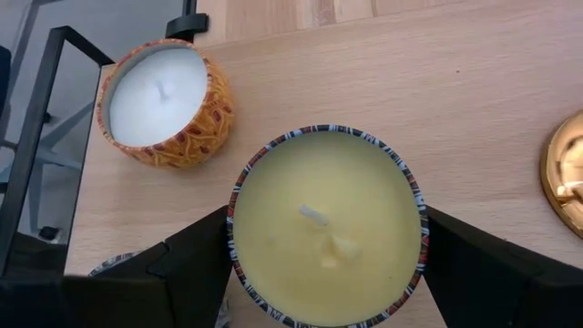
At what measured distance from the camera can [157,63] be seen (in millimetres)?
137

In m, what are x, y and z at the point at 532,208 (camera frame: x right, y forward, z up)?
(0.097, 0.118, -0.017)

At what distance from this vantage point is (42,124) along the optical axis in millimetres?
146

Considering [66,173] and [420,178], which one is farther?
[66,173]

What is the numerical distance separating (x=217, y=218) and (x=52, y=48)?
0.147m

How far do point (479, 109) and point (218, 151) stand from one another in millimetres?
127

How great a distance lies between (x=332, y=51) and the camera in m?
0.159

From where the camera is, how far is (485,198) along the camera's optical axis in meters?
0.123

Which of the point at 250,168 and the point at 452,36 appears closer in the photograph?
the point at 250,168

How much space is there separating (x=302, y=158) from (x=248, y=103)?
82mm

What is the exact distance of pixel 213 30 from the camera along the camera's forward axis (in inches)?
14.88

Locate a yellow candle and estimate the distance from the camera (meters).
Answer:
(329, 226), 0.085 meters

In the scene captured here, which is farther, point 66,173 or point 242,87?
point 66,173

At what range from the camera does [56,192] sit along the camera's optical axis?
1.356m

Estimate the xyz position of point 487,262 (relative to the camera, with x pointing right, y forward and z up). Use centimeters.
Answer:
(4.4, 6.6, -2.2)

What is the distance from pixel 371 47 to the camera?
156 mm

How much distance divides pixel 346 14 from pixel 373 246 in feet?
1.086

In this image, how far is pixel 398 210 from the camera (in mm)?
83

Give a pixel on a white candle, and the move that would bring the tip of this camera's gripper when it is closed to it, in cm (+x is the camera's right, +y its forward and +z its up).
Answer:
(164, 103), offset (-6.7, 2.1, 4.7)
